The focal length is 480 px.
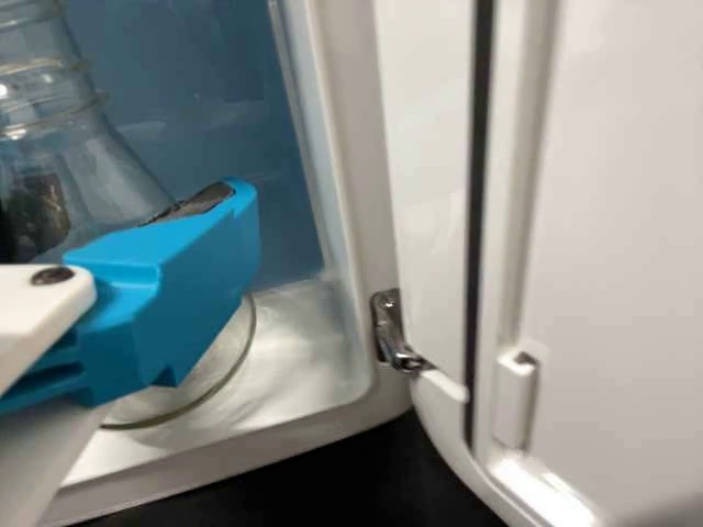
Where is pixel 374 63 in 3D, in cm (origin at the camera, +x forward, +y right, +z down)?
(12.5, 0.6, -5.2)

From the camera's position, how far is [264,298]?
23.0cm

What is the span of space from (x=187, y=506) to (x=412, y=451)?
88 millimetres

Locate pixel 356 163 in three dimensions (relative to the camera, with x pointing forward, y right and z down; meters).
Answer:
(0.140, 0.001, -0.029)

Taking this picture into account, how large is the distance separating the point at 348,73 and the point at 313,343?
11.5 cm

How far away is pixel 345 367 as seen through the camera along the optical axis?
190 millimetres

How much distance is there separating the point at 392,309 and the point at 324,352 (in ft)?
0.162

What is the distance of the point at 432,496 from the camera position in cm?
17.3

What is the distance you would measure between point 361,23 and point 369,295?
0.086 m

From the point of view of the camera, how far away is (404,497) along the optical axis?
0.174 meters

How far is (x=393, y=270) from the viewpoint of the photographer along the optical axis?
0.158 metres

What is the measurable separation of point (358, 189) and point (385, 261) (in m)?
0.026

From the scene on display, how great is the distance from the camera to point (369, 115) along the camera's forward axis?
5.19 inches

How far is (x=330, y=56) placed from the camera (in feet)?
0.404

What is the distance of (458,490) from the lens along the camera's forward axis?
6.82 inches

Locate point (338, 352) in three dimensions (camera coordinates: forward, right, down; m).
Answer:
(0.196, -0.005, 0.037)

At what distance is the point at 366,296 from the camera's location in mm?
166
